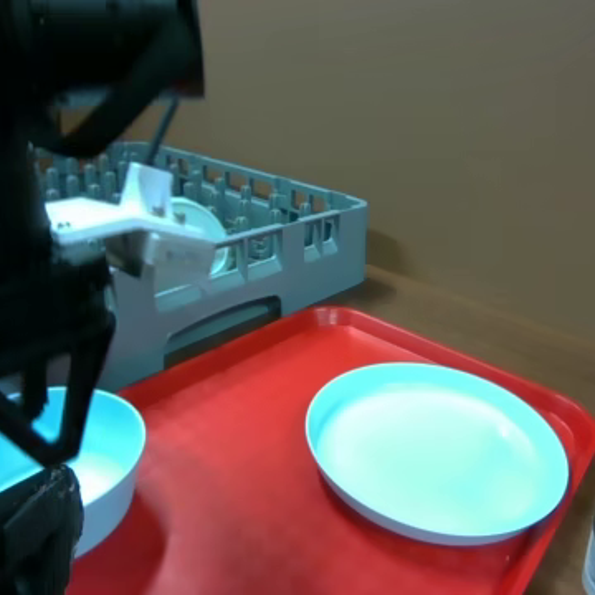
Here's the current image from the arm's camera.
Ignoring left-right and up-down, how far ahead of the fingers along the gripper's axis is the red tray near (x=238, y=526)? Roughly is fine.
16 centimetres more.

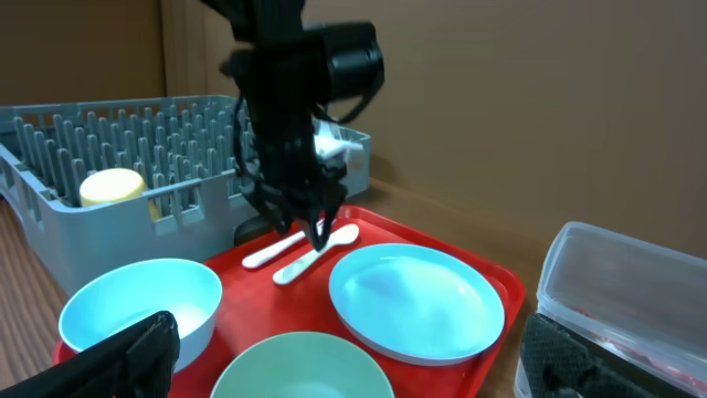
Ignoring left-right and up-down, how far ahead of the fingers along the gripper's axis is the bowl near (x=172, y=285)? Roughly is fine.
21 centimetres more.

